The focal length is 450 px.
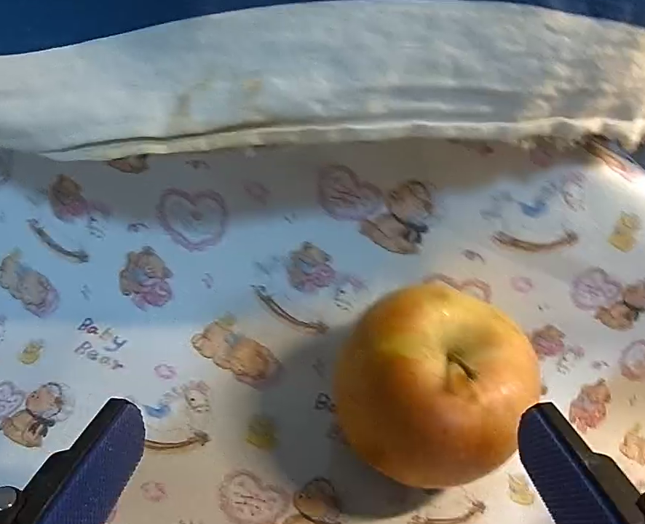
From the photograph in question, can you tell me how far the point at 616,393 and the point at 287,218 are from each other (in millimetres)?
222

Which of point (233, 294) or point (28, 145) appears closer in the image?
point (28, 145)

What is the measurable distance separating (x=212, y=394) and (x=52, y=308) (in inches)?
4.23

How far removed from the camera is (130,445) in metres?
0.100

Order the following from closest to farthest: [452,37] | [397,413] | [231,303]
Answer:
[452,37], [397,413], [231,303]

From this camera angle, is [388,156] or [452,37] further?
[388,156]

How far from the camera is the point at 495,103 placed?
12.5 cm

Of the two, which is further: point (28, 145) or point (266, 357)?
point (266, 357)

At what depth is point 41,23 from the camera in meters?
0.111

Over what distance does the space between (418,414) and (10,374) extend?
7.82 inches

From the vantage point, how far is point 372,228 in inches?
7.90

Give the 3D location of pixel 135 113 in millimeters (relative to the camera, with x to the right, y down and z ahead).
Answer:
(-59, -47, 126)

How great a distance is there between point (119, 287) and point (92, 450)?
152 millimetres

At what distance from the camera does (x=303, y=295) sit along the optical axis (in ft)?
0.721

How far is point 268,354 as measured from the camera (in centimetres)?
22.4

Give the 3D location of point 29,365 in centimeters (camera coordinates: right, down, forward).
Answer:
(-15.2, 5.2, 19.1)

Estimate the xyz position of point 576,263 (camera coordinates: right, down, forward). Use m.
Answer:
(0.121, 0.000, 0.189)

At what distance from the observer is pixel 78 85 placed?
121 millimetres

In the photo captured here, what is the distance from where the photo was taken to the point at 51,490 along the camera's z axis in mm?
66

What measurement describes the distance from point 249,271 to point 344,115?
108 millimetres

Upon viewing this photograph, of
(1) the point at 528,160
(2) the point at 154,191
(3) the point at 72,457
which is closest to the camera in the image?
(3) the point at 72,457

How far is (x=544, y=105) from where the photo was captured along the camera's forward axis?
12.5cm

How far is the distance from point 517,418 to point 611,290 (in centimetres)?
9.9
